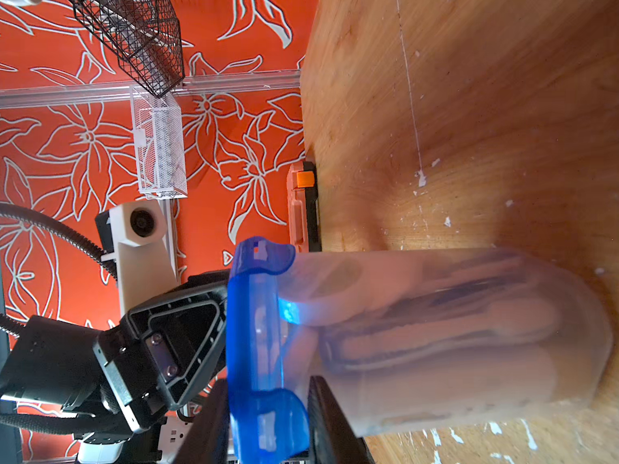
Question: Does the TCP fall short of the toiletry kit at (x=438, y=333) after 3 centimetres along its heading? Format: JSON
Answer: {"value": false}

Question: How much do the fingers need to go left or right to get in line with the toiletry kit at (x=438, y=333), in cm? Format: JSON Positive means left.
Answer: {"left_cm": -6.5}

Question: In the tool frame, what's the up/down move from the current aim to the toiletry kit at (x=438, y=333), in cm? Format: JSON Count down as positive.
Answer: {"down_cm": -0.9}

